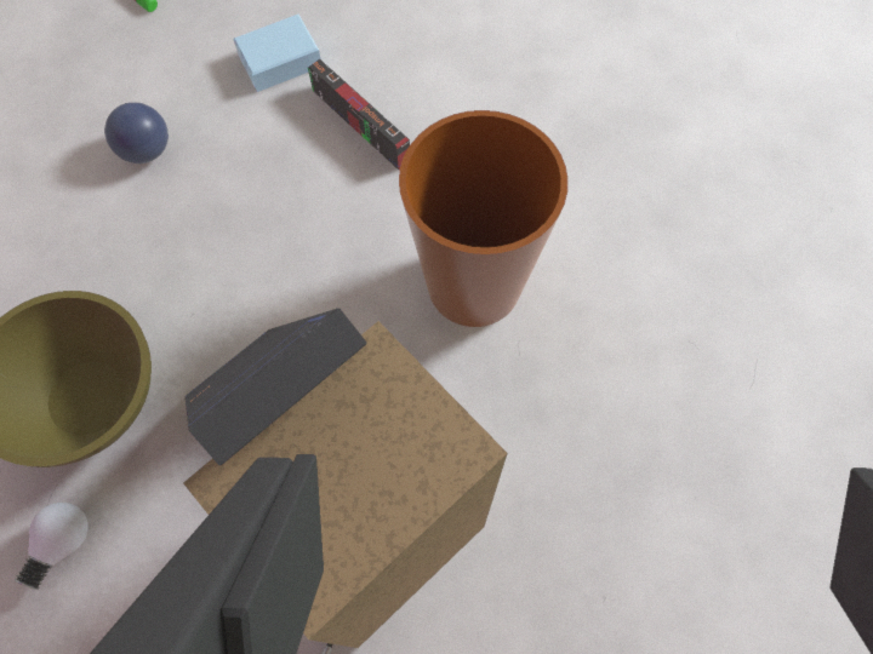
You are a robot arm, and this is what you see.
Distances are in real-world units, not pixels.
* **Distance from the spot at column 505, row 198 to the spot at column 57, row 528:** 10.1 inches
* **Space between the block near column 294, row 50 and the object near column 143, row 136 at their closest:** 2.2 inches
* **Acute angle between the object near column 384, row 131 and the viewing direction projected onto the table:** 42°
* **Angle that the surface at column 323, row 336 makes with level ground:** 27°
